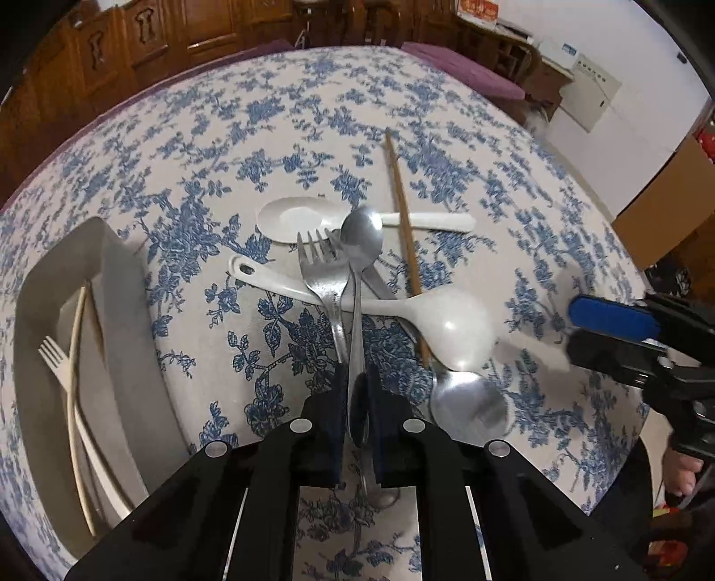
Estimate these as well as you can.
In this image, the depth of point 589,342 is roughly 8 centimeters.
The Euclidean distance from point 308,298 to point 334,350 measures 4 centimeters.
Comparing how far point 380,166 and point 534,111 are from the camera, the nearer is point 380,166.
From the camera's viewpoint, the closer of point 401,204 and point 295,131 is point 401,204.
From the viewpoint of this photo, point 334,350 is 15 centimeters away.
